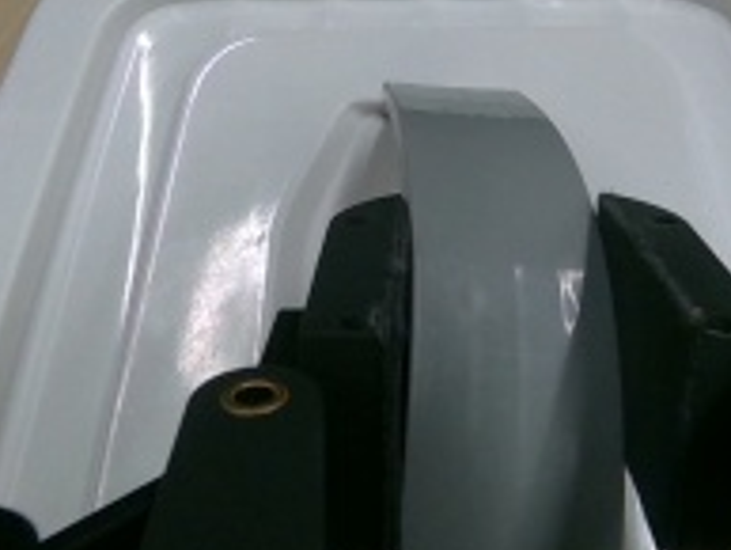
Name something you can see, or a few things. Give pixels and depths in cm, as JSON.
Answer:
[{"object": "white lid", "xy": [176, 115], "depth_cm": 16.5}]

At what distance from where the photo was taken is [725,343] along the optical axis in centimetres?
6.9

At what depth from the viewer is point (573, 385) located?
8.1cm

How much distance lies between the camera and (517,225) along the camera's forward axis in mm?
88

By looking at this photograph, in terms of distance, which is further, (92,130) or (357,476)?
(92,130)

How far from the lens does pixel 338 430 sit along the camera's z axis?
0.07 metres

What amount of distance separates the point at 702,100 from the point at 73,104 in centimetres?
12.1

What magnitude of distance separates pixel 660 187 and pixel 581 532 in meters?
0.08

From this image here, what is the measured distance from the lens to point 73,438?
0.395 ft

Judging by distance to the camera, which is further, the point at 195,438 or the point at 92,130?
the point at 92,130

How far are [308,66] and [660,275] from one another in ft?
0.35

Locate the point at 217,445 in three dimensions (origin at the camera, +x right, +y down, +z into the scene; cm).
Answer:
(-1.1, 1.3, 6.5)

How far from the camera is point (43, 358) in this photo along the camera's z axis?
12.8cm

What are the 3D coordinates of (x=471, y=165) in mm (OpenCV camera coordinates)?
(12, -13, 94)

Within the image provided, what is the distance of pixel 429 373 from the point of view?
8.0 cm

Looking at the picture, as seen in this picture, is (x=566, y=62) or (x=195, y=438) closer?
(x=195, y=438)

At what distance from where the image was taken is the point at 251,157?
15.5cm

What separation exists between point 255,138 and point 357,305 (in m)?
0.09
